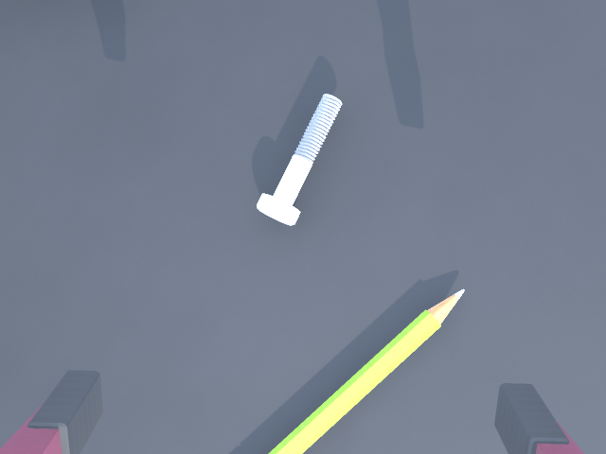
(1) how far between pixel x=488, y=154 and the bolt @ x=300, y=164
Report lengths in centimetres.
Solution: 6.7cm.
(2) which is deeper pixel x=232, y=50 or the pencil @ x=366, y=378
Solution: Pixel x=232, y=50.
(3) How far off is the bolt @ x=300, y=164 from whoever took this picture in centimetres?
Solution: 21.3cm.
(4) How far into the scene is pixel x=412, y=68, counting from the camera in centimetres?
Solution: 22.6cm.
